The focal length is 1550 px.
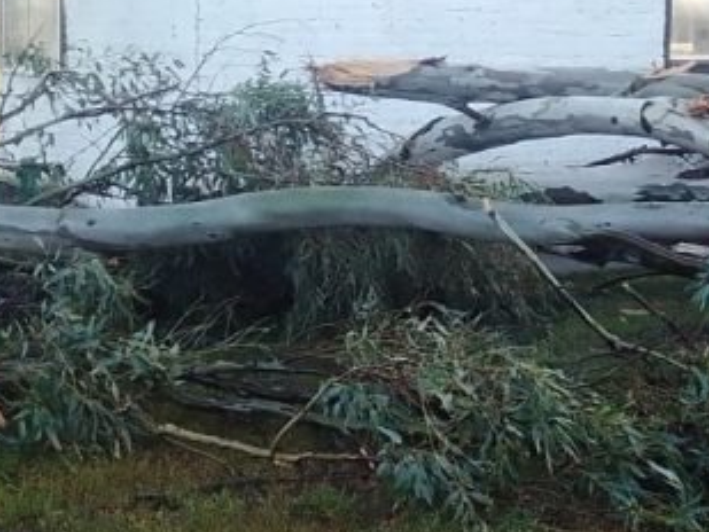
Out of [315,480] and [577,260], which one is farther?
[577,260]

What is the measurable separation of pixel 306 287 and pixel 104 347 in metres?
1.09

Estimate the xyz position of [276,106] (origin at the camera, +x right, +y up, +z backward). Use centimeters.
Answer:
(-36, 76, -739)

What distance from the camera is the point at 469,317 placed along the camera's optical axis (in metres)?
6.60

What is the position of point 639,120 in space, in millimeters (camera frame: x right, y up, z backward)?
(1337, 682, -7148)

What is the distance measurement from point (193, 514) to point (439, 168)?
8.25 ft

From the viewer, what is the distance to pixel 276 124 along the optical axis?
7170 millimetres

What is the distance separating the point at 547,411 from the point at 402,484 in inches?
20.7

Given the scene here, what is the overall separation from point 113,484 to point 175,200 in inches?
83.4

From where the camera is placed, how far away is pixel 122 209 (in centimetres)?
674

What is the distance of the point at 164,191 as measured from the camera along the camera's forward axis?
295 inches

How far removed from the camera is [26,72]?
29.6ft

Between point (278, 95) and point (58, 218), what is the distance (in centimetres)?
129

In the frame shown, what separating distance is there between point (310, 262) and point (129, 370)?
1.07 m

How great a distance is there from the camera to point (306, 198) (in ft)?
20.9

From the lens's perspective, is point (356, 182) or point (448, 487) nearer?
point (448, 487)

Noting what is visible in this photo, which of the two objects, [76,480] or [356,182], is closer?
[76,480]

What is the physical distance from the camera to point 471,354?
5268 millimetres

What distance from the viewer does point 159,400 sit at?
641 cm

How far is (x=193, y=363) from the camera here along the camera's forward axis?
6.02 m

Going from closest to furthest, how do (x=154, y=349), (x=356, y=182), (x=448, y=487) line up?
(x=448, y=487) < (x=154, y=349) < (x=356, y=182)

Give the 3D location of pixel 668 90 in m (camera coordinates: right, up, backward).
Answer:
(1.59, 0.89, -7.68)

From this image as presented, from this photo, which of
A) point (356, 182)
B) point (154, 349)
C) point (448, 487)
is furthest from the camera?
point (356, 182)
